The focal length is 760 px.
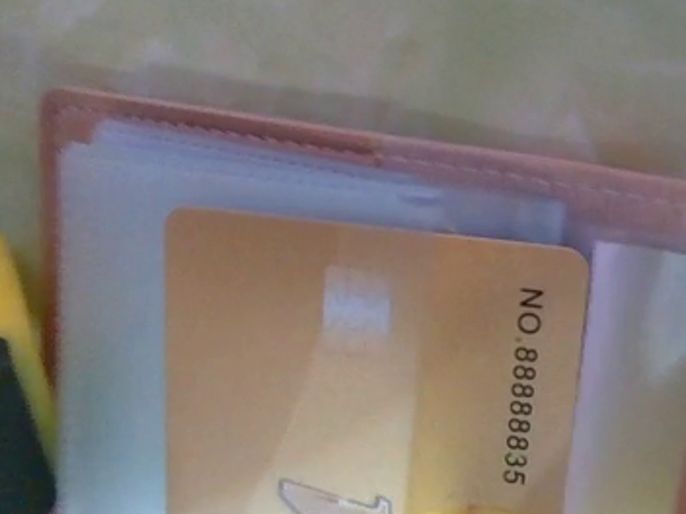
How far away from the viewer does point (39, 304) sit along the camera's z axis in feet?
0.45

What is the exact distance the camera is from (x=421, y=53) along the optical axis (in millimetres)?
98

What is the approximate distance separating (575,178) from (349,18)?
0.122 feet

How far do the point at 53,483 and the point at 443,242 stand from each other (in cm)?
7.2

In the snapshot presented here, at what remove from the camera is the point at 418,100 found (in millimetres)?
99

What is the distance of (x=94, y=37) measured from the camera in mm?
123

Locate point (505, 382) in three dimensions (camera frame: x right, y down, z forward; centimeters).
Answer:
(2.1, 1.6, 9.7)

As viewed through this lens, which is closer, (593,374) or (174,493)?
(593,374)

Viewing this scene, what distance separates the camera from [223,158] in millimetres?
112

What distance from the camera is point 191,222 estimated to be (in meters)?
0.12

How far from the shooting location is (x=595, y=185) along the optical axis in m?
0.09

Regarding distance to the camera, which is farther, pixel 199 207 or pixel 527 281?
pixel 199 207

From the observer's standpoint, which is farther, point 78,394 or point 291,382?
point 78,394

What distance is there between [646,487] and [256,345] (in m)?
0.06

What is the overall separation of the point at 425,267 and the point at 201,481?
2.02 inches

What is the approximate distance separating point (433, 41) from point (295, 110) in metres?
0.02

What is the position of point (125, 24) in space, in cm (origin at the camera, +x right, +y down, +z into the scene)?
(-3.2, -3.5, 11.9)

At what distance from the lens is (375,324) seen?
103 millimetres

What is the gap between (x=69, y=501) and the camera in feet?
0.44

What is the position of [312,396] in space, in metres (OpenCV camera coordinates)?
(-0.004, 0.020, 0.109)

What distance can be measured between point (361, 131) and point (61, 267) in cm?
5.7
